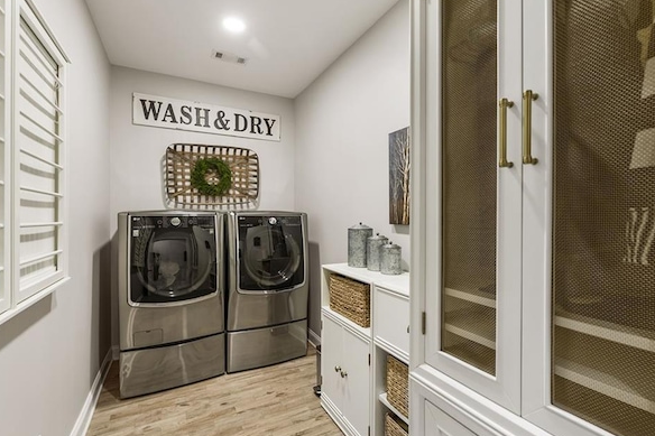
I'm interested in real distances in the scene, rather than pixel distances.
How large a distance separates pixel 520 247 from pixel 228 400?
2420mm

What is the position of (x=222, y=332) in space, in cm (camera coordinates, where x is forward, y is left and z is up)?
(285, 90, -99)

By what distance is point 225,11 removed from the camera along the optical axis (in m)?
2.29

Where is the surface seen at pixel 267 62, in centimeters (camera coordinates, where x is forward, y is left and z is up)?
(302, 54, 141)

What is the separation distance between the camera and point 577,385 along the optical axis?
0.68 m

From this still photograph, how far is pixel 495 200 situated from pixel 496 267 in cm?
17

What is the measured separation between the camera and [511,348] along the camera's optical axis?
772mm

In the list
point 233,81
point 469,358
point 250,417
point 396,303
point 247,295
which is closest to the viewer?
point 469,358

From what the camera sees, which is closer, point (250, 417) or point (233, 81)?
point (250, 417)

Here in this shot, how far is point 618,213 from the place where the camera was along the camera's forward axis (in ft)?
2.04

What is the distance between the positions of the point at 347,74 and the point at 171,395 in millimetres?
2935

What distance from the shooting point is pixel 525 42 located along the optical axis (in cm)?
75

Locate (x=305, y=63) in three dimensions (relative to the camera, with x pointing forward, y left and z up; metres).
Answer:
(3.04, 0.20, 1.42)

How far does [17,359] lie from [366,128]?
230 centimetres

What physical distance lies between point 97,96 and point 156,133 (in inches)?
30.8

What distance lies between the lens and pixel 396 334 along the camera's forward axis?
161cm

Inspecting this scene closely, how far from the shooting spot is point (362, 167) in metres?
2.60

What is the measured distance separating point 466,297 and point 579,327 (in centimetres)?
27

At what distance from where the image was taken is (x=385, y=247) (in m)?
2.01

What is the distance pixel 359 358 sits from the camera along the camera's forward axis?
190 centimetres

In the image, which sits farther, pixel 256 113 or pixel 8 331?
pixel 256 113

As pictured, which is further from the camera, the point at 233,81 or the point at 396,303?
the point at 233,81

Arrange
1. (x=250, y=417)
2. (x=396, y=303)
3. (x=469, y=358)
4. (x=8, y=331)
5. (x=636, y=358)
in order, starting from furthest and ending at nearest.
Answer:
(x=250, y=417), (x=396, y=303), (x=8, y=331), (x=469, y=358), (x=636, y=358)
